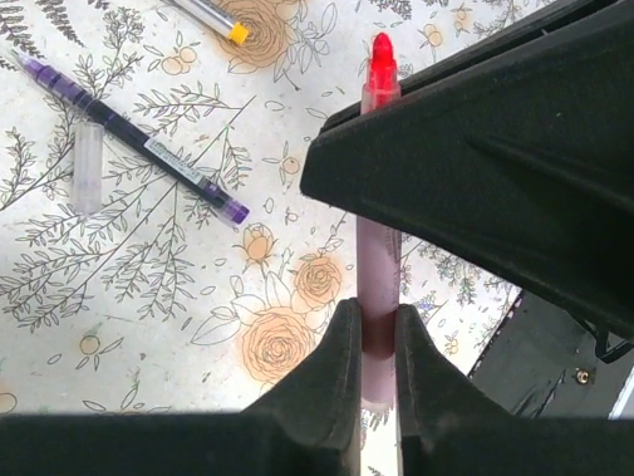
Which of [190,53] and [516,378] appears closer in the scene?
[190,53]

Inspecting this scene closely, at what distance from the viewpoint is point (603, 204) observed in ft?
0.326

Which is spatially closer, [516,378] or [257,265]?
[257,265]

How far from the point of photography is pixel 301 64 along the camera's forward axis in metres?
0.309

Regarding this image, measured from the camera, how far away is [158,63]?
0.925 ft

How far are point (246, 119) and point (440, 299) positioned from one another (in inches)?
6.07

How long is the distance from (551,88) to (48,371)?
0.793 feet

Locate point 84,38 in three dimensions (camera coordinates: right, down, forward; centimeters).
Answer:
(-10.8, -9.4, 27.1)

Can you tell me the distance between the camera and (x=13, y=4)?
0.262 m

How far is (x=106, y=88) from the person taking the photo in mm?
272

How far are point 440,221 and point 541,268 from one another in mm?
23

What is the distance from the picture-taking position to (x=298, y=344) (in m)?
0.293

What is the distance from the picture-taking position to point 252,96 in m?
0.297

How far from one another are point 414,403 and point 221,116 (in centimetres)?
23.7

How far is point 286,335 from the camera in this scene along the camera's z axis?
0.292m

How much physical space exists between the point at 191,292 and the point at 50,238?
65mm

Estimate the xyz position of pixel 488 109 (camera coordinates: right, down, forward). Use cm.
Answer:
(3.2, -2.4, 9.6)

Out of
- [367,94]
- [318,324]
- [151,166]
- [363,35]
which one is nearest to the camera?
[367,94]

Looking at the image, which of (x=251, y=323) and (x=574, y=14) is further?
(x=251, y=323)

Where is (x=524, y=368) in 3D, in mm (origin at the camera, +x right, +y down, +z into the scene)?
(138, 87, 343)

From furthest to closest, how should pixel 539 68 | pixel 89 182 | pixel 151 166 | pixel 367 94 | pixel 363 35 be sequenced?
pixel 363 35, pixel 151 166, pixel 89 182, pixel 367 94, pixel 539 68

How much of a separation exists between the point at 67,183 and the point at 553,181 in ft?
0.747

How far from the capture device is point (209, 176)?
0.286 metres
